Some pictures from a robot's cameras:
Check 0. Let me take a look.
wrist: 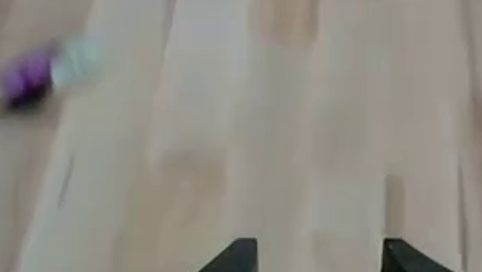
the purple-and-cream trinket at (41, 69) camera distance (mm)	281
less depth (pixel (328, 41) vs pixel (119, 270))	pixel (119, 270)
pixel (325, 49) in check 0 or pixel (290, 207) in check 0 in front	pixel (290, 207) in check 0
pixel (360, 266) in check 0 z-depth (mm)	263
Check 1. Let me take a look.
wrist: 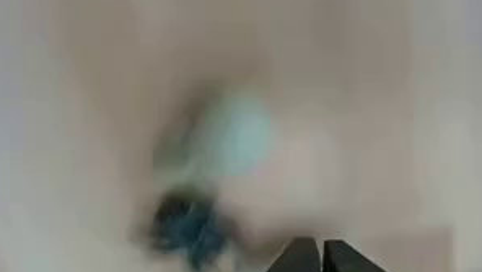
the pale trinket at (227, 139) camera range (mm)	125
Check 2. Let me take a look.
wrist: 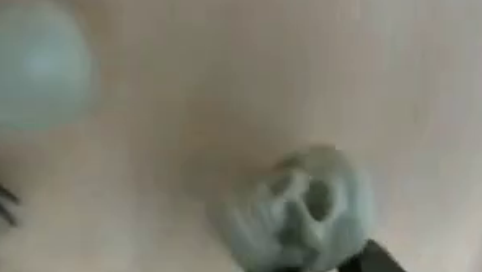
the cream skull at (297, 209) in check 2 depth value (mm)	98
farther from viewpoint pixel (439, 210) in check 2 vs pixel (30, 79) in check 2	pixel (439, 210) in check 2
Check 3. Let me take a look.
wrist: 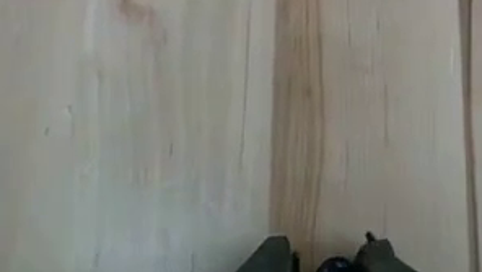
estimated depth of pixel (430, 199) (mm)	111
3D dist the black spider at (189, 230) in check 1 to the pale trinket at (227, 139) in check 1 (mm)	37
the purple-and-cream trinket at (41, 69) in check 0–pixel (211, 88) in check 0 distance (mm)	88
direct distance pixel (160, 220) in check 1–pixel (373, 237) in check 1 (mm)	62
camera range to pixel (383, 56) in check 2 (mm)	102
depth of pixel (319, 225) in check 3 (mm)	110
